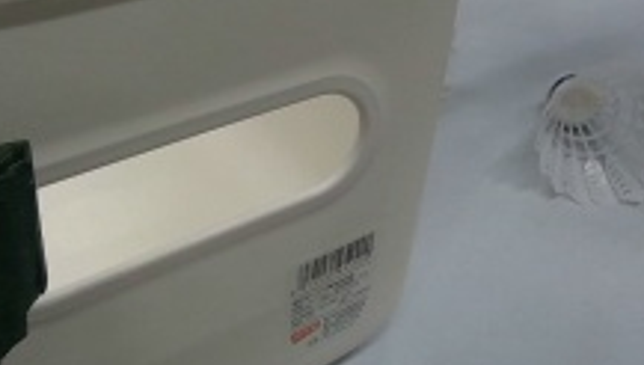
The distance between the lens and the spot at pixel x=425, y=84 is 16 cm.
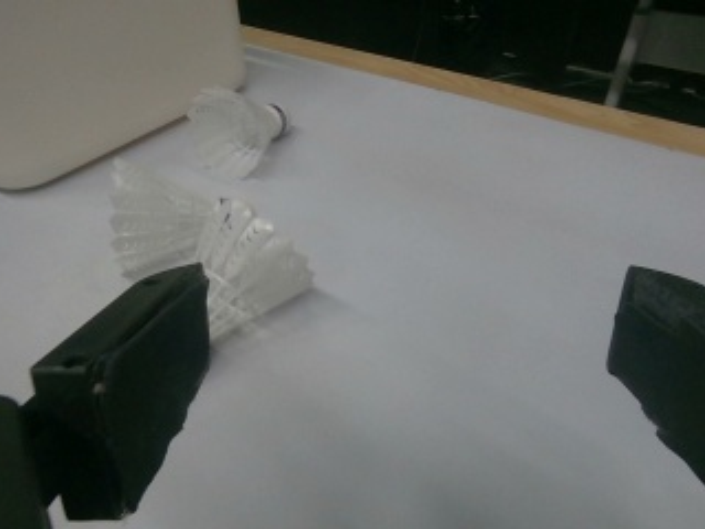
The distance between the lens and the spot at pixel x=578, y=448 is 19 cm.
